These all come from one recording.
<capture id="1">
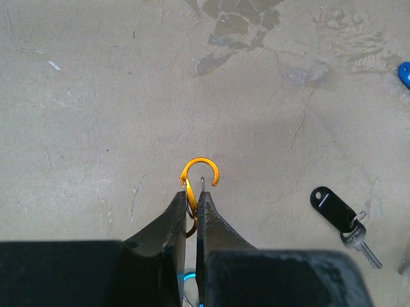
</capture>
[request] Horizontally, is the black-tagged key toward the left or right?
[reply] right
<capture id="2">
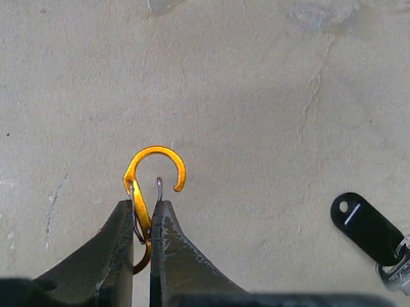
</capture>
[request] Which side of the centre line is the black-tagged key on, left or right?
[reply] right
